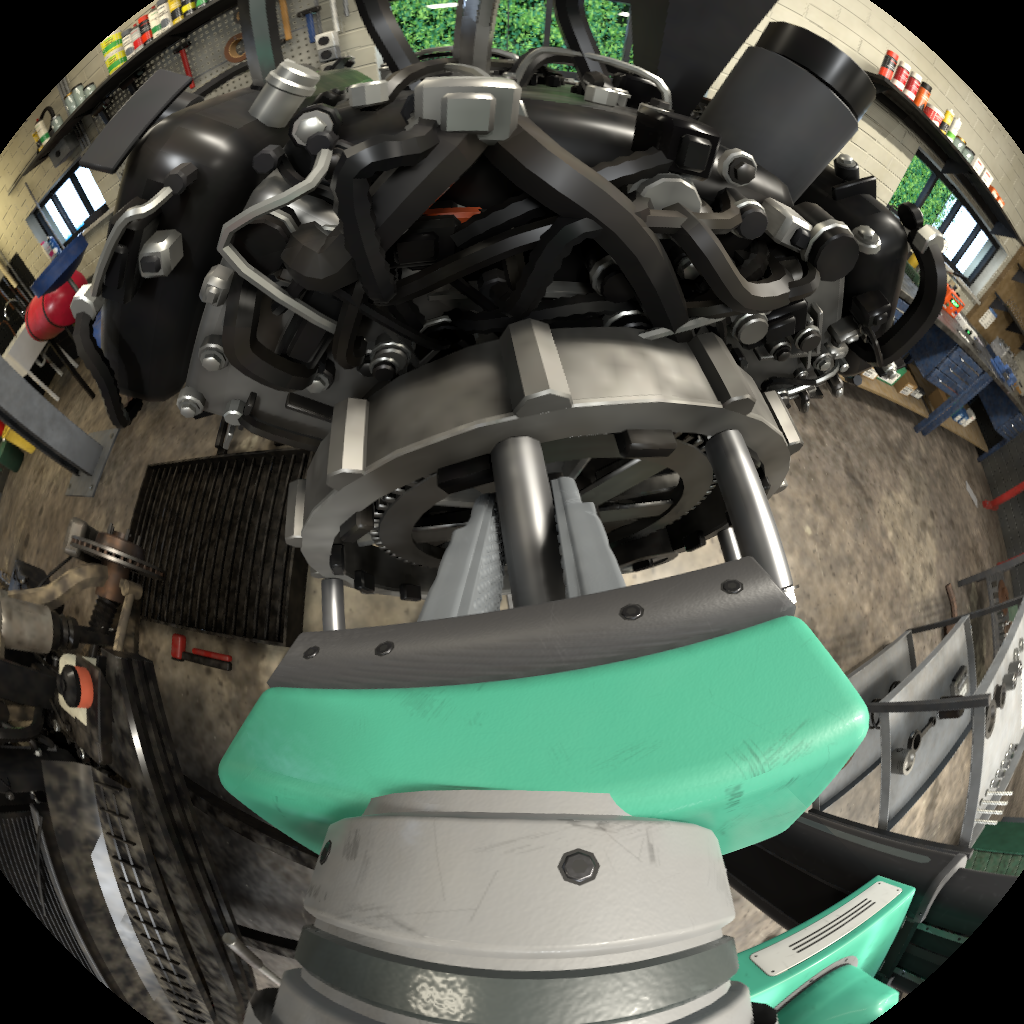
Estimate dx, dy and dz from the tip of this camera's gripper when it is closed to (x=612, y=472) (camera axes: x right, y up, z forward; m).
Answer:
(0.070, 0.029, 0.102)

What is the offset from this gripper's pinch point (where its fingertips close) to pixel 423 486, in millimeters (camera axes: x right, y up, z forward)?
(-68, 15, 62)

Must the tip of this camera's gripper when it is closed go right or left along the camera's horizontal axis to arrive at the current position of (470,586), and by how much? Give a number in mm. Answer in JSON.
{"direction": "left", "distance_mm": 21}

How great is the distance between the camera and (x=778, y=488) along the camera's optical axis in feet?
0.96

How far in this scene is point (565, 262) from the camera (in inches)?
6.64

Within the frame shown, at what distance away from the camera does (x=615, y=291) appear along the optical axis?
15.4 centimetres

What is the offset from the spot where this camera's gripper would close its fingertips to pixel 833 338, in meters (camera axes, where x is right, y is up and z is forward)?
(0.244, 0.134, 0.011)

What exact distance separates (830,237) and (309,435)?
0.35 m

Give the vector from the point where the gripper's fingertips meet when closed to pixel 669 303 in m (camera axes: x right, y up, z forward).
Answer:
(0.064, 0.094, -0.040)

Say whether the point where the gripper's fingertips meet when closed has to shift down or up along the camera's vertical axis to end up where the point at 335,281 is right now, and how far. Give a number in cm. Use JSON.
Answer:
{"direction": "up", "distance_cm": 8.7}

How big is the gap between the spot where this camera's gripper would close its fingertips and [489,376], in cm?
6.6

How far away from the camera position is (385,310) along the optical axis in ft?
0.55

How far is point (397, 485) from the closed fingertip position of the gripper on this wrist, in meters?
0.07

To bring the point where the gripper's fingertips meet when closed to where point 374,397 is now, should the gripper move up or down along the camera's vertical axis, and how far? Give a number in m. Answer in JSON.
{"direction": "up", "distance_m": 0.059}

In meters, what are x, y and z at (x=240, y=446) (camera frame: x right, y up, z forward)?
(-1.218, 0.294, 1.368)

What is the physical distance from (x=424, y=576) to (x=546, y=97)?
1.634 ft

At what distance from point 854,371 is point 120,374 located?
0.60 meters

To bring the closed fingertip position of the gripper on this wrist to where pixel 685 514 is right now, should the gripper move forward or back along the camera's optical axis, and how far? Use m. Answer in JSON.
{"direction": "forward", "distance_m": 0.223}

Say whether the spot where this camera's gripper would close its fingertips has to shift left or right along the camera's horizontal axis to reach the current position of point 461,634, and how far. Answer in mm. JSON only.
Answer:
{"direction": "left", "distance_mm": 19}

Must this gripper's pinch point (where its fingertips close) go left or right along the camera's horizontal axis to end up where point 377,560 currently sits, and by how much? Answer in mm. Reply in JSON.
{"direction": "left", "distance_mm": 165}
